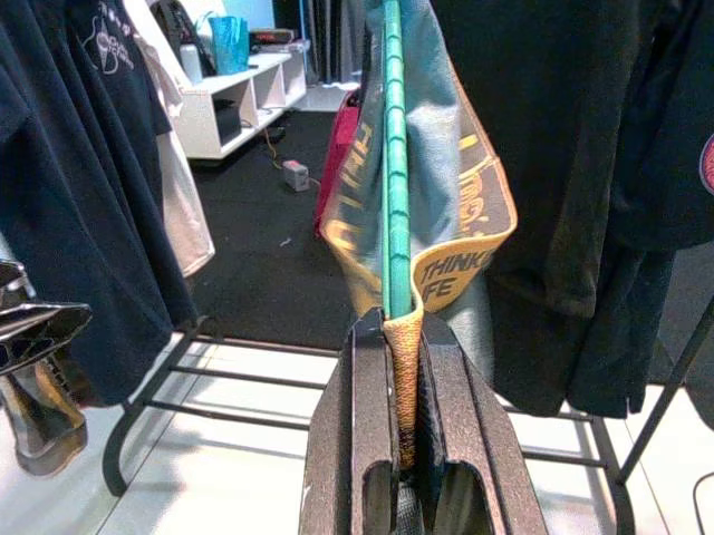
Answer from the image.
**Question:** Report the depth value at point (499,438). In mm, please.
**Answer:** approx. 69 millimeters

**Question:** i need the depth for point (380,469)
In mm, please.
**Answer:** approx. 65 millimeters

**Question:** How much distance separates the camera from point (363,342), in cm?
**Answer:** approx. 8.2 centimeters

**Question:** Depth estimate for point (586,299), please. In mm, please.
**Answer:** approx. 416 millimeters

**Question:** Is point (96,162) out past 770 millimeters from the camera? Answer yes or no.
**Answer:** no

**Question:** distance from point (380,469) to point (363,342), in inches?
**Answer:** approx. 0.9 inches

